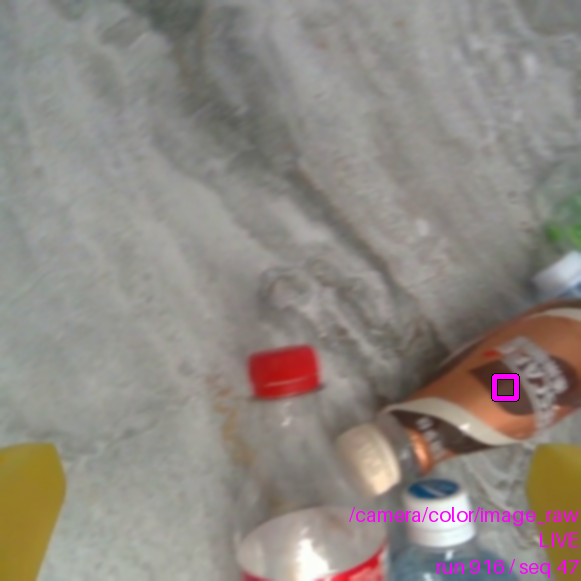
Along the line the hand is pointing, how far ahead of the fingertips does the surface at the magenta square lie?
118 mm.
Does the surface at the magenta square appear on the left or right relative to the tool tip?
Right.
